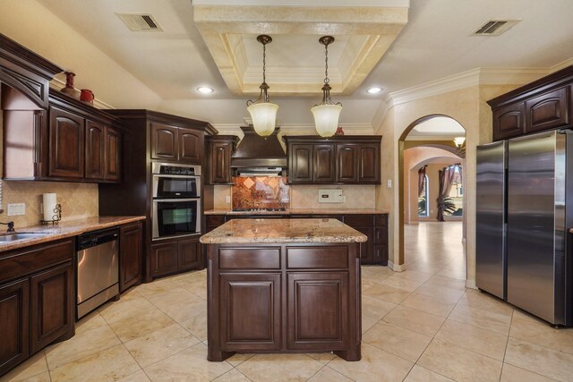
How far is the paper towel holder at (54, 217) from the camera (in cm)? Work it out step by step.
Edge pixels: (56, 203), (56, 224)
Actual span ≈ 23.2 cm
Span in the image = 224 − 203 = 21 px
Focal length ≈ 260 px
Distance = focal length × actual span / span in the image = 260 × 23.2 / 21 = 287.2 cm
